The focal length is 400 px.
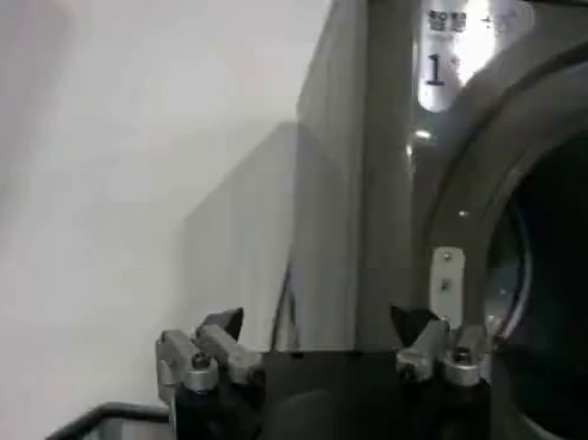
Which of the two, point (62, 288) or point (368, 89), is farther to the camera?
point (62, 288)

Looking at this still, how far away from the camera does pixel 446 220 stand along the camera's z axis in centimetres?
40.3

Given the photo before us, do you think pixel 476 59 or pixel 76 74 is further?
pixel 76 74

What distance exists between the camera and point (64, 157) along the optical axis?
116.5 centimetres

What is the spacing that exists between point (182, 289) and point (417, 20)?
3.171ft

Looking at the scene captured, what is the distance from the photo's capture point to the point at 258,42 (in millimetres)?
1228

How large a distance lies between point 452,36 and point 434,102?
7.1 cm

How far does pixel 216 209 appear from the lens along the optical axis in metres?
1.18

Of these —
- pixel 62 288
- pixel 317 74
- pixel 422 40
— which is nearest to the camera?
pixel 422 40

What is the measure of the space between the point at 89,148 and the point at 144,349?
60.9 centimetres

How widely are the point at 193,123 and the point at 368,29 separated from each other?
868 millimetres

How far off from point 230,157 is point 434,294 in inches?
35.62

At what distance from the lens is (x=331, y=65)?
0.60 meters

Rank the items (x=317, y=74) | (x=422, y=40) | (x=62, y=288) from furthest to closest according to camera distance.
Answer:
(x=62, y=288) → (x=317, y=74) → (x=422, y=40)

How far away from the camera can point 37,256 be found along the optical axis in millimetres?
1139

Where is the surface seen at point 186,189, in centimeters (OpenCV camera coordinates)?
(-31.9, -9.1, 117.9)

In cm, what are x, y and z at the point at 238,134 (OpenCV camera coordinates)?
(-16.6, -26.0, 120.4)

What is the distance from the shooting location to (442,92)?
40.2cm

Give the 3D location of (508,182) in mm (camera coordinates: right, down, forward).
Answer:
(224, -39, 407)

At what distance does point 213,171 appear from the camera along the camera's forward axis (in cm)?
119.0

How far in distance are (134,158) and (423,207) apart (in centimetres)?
99.6

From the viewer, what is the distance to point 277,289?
1176mm

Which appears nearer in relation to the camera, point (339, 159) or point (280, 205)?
point (339, 159)
